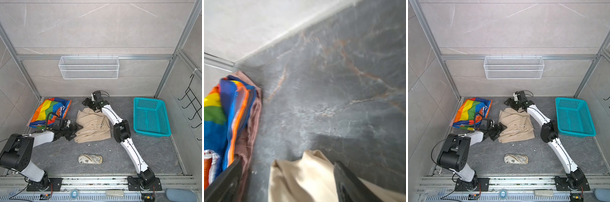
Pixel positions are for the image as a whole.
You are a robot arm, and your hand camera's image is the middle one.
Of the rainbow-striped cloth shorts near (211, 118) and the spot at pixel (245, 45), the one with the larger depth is the spot at pixel (245, 45).
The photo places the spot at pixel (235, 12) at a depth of 7.5 inches.
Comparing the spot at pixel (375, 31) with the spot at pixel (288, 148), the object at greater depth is the spot at pixel (288, 148).
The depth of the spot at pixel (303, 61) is 7.1 inches.
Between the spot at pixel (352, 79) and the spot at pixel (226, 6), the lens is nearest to the spot at pixel (352, 79).
